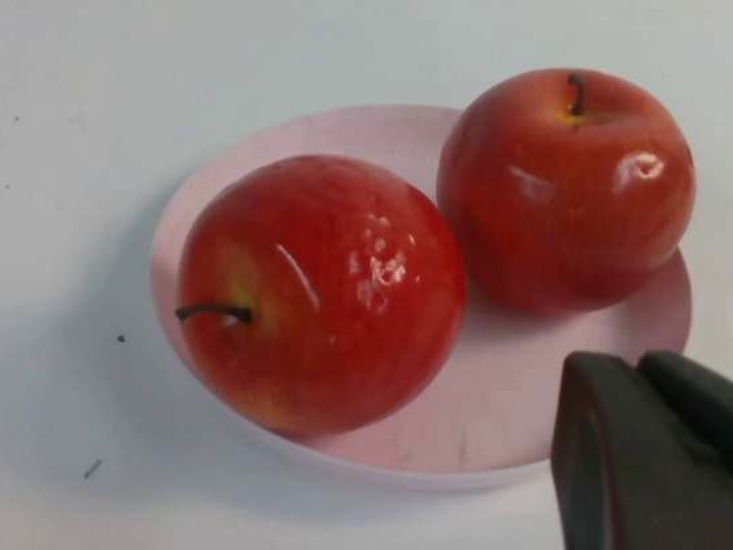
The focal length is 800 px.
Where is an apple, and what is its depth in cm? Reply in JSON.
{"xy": [567, 179], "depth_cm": 23.4}
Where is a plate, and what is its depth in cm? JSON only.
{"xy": [476, 431], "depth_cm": 24.8}
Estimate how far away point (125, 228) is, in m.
0.321
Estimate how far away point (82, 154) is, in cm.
35.7
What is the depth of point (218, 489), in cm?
23.7
